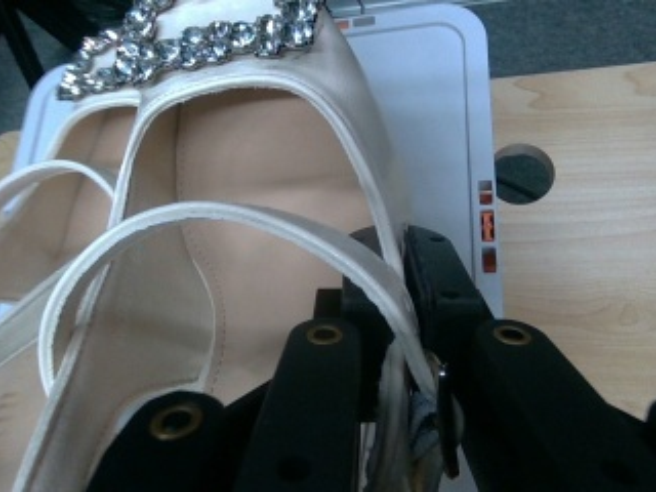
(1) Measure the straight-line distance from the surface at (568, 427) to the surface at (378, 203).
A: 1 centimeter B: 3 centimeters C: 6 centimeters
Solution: C: 6 centimeters
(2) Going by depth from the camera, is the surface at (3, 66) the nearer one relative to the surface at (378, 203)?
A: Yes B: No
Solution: B: No
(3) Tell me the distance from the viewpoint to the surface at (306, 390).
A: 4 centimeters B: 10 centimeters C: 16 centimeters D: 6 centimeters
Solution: D: 6 centimeters
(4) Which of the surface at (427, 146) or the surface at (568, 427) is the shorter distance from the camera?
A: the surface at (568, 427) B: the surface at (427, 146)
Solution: A: the surface at (568, 427)
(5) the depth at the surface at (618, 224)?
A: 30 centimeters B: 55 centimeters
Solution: A: 30 centimeters
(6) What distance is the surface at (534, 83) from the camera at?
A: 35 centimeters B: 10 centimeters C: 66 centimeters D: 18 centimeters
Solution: A: 35 centimeters
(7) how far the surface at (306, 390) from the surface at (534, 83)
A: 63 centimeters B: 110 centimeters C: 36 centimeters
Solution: C: 36 centimeters
